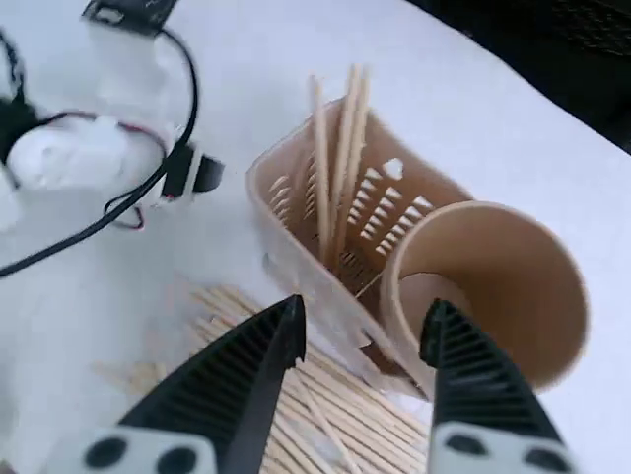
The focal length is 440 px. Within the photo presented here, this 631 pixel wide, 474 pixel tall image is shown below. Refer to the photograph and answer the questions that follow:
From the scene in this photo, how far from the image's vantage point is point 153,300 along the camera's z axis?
0.331 metres

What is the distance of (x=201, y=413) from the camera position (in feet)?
0.279

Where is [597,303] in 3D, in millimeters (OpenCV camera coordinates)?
(217, 53, 356)

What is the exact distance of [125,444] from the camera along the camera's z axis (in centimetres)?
7.2

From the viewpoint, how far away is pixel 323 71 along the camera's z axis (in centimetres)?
40.5

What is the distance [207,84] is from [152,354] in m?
0.230

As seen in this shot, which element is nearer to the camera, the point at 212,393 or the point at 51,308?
the point at 212,393

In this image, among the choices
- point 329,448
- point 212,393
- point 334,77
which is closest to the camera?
point 212,393

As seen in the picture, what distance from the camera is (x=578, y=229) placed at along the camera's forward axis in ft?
1.227

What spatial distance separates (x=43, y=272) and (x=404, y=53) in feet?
1.167

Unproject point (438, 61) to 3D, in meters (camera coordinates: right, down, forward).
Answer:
(0.106, -0.164, 0.416)

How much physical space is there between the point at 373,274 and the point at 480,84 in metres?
0.209

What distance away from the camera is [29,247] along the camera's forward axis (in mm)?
338

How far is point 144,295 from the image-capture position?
1.089 ft

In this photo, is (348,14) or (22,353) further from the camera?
(348,14)

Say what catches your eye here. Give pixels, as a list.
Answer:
- paper cup [483, 286]

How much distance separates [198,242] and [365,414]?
0.585 feet

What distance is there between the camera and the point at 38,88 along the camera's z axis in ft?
1.244
